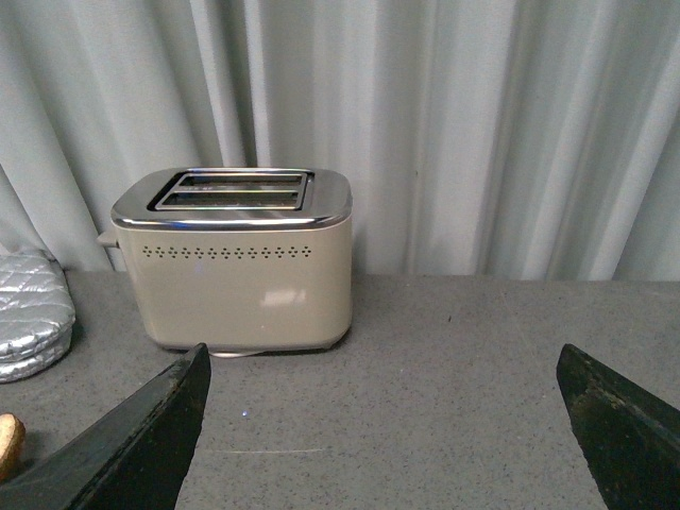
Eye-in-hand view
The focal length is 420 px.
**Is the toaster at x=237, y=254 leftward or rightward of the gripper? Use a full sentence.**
To grasp the toaster at x=237, y=254, the jaws have to slide left.

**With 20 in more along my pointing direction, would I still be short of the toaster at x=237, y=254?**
Nope.

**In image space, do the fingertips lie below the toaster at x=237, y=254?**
Yep.

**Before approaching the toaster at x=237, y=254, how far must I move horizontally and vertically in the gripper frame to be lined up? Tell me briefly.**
Shift 4.4 in to the left and 5.4 in down.

